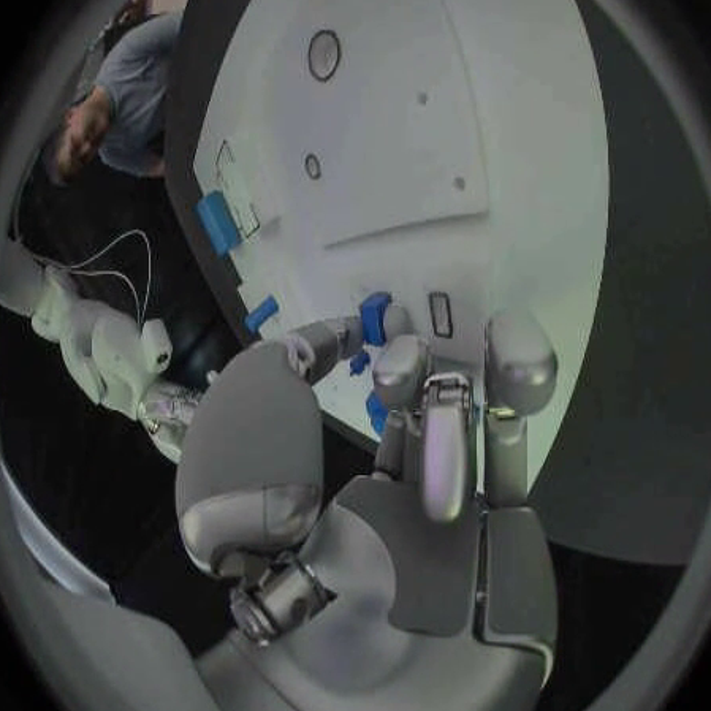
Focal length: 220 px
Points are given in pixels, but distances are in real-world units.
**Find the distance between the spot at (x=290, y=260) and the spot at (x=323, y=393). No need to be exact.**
Estimated: 17 centimeters.

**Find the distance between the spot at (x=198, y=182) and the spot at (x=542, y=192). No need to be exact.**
Estimated: 38 centimeters.

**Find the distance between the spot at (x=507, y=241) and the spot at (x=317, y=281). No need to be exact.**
Estimated: 14 centimeters.

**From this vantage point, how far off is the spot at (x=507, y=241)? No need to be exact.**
Close to 8 centimeters.

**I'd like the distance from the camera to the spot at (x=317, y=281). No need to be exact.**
The camera is 17 centimeters from the spot at (x=317, y=281).

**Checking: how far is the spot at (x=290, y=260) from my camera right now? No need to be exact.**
Roughly 18 centimeters from the viewpoint.

